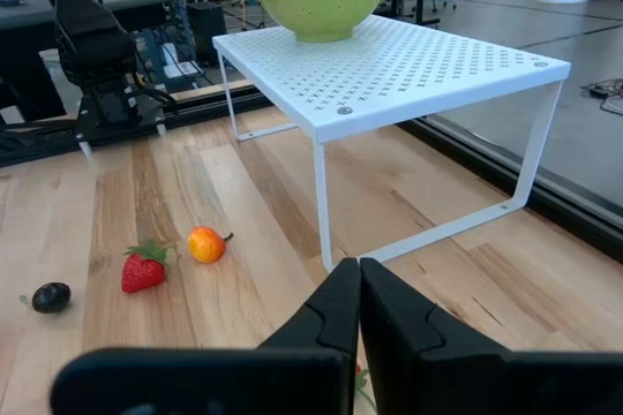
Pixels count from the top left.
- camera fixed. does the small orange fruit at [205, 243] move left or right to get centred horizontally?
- Right.
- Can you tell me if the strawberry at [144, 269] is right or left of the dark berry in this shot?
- Right.
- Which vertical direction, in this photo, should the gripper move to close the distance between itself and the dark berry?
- Down.
